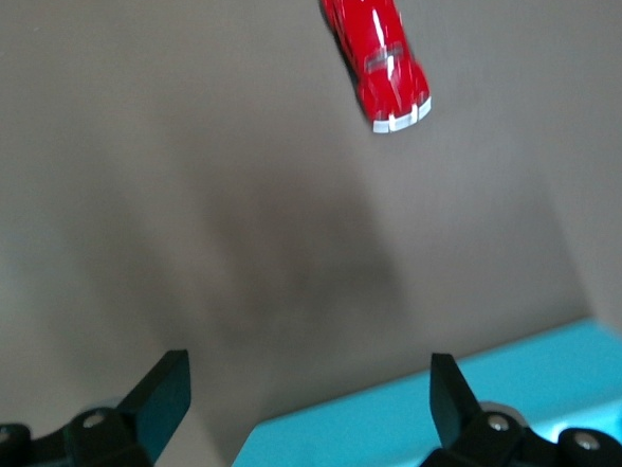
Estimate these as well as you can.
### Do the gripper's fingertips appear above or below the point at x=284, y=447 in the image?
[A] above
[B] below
A

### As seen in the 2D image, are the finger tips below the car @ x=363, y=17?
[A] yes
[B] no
A

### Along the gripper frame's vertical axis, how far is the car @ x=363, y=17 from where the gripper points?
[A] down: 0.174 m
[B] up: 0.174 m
B

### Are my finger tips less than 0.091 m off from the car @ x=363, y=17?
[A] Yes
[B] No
B

